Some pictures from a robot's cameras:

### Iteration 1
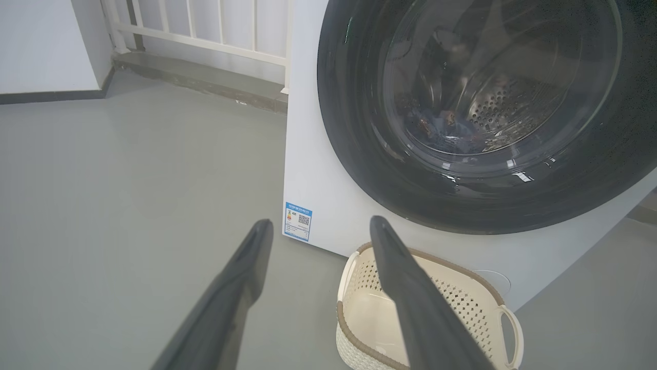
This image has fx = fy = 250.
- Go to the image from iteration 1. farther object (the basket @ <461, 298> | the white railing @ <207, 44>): the white railing
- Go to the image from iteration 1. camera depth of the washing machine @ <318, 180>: 52.3 cm

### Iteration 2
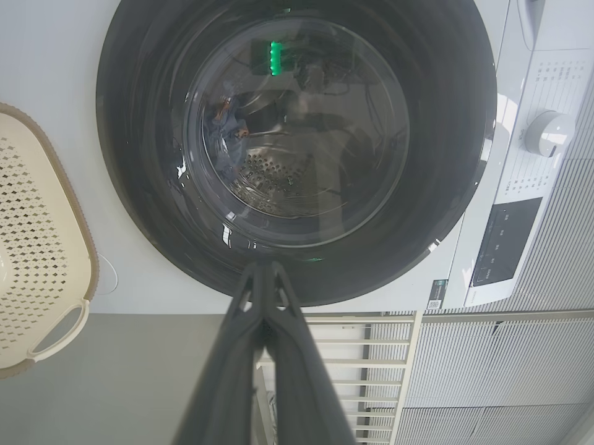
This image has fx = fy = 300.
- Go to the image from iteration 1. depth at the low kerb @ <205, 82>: 134.1 cm
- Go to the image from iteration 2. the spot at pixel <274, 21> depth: 36.0 cm
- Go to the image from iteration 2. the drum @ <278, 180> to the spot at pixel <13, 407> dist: 56.2 cm
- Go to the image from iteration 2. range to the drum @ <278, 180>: 47.7 cm
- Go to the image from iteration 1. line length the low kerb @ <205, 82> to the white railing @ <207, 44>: 19.4 cm
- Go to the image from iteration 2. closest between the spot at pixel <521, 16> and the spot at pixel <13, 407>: the spot at pixel <521, 16>
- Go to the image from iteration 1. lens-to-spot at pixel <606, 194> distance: 33.7 cm
